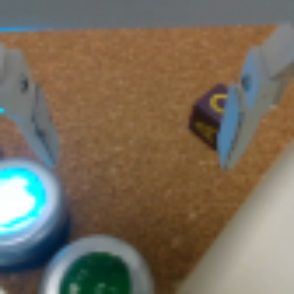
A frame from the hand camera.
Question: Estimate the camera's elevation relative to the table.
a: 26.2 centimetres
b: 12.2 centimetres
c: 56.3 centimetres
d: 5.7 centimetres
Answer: a

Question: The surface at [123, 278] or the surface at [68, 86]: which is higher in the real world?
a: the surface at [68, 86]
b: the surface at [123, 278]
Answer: b

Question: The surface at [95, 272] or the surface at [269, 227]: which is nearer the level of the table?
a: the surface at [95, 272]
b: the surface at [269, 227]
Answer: b

